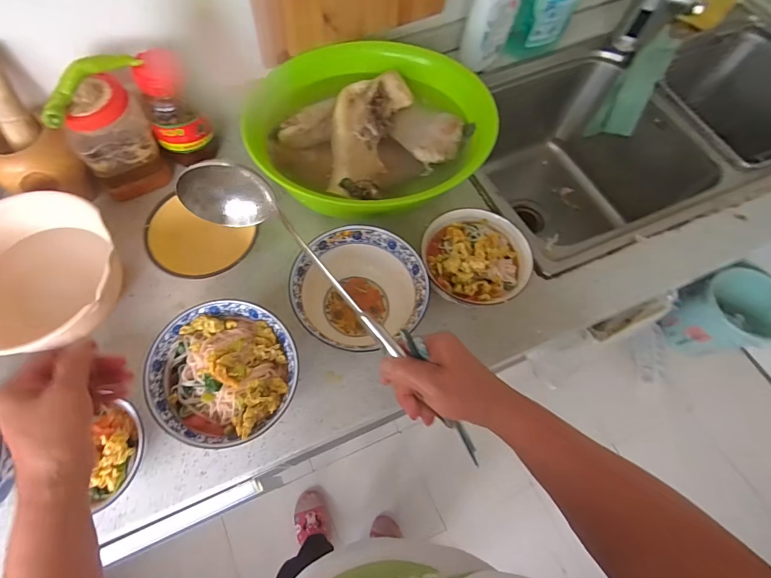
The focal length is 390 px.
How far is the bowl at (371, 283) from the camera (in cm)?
53.3
